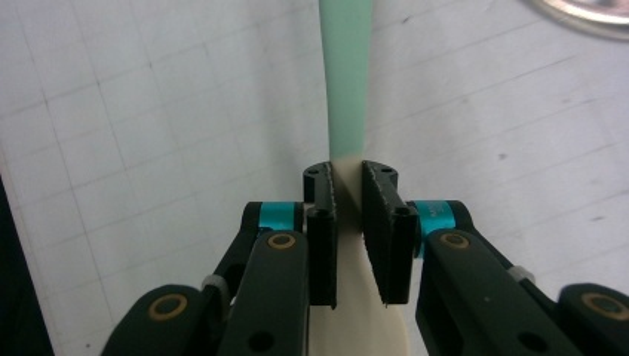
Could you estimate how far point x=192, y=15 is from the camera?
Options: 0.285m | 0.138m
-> 0.138m
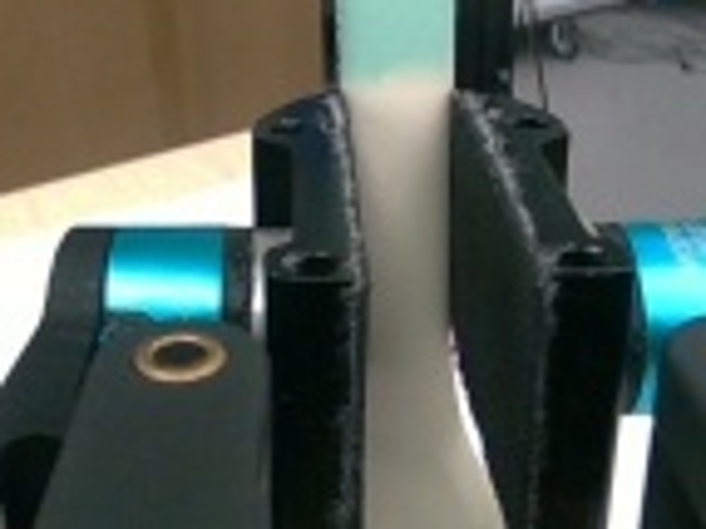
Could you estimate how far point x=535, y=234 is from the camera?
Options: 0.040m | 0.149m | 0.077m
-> 0.077m
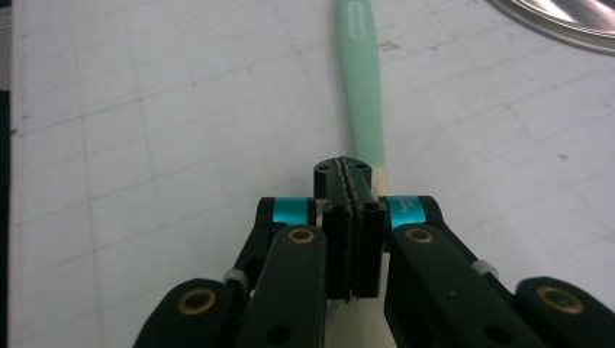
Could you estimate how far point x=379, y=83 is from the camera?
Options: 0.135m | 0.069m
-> 0.135m
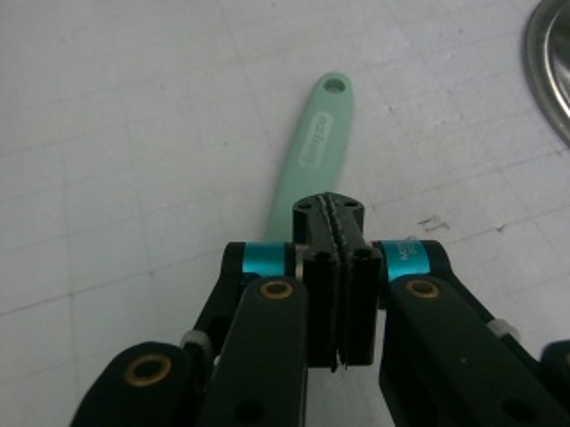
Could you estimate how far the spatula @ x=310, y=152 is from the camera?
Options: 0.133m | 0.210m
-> 0.133m
